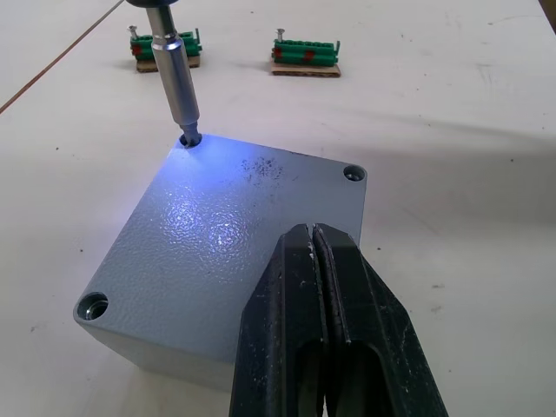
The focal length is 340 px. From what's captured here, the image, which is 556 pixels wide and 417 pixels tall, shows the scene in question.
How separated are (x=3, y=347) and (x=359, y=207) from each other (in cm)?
14.6

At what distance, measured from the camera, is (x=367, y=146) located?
20.6cm

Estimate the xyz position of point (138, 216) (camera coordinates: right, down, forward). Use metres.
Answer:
(-0.044, 0.003, 0.107)

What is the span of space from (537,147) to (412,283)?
5.46 inches

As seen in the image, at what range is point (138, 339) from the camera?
3.38 inches

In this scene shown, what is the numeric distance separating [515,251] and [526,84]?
0.521 feet

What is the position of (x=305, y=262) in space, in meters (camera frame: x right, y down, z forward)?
(0.006, 0.013, 0.079)

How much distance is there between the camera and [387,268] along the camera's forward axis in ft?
0.520

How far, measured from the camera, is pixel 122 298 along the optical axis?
9.1 centimetres

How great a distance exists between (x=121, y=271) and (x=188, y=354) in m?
0.031

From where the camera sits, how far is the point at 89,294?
0.298 ft

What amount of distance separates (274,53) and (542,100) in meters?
0.194

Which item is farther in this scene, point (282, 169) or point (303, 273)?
point (282, 169)

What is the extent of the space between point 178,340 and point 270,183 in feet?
0.188

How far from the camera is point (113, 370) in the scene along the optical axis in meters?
0.128

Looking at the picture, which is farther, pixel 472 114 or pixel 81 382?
pixel 472 114

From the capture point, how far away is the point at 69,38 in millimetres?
261

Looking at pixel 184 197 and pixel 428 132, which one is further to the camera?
pixel 428 132

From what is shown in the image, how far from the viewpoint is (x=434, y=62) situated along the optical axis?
26.5 cm

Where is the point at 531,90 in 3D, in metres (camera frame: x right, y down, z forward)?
(0.185, -0.084, 0.250)

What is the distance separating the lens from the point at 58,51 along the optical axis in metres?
0.250

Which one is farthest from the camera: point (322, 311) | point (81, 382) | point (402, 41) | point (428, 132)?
point (402, 41)

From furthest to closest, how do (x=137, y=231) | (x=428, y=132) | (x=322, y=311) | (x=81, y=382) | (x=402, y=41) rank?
(x=402, y=41), (x=428, y=132), (x=81, y=382), (x=137, y=231), (x=322, y=311)
